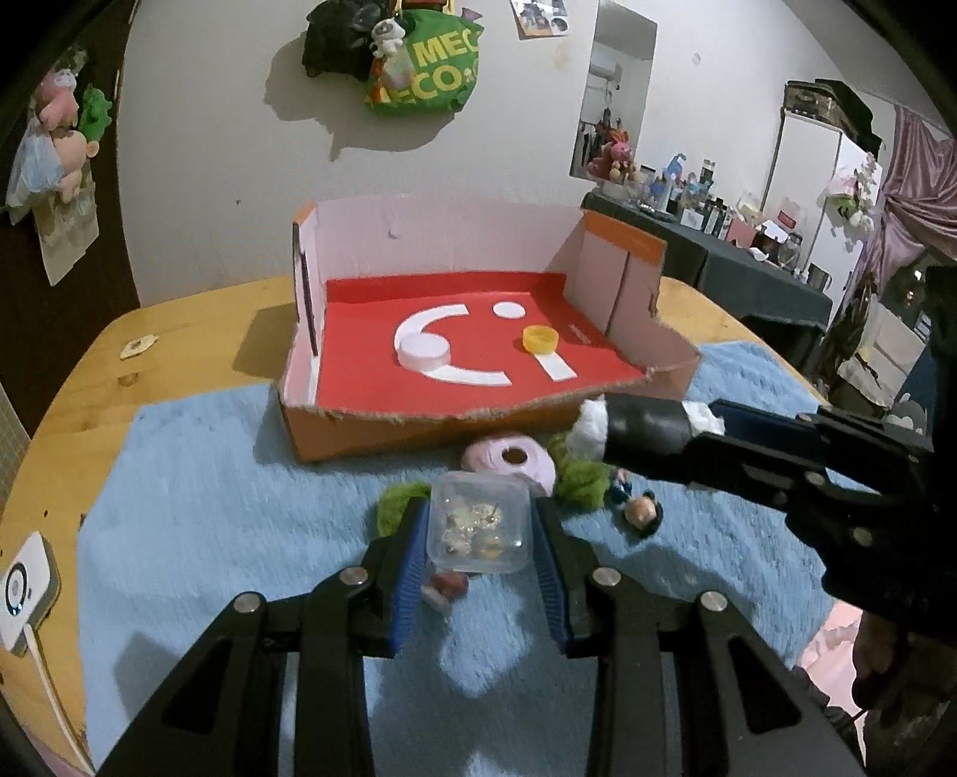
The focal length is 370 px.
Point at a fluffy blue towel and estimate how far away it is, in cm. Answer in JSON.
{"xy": [207, 511], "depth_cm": 15.9}
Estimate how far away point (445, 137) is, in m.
0.991
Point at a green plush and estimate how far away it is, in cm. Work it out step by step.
Position in the image: (390, 508)
Edges: (376, 524), (418, 481)
Span in the image = √((418 - 376)² + (524 - 481)²) = 60 px
Real span ≈ 2.8 cm
Distance = focal length × real span / span in the image = 370 × 2.8 / 60 = 17.3 cm
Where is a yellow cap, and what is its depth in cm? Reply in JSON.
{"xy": [539, 341], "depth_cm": 30.0}
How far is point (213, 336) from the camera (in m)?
0.296
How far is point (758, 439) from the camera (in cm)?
11.7
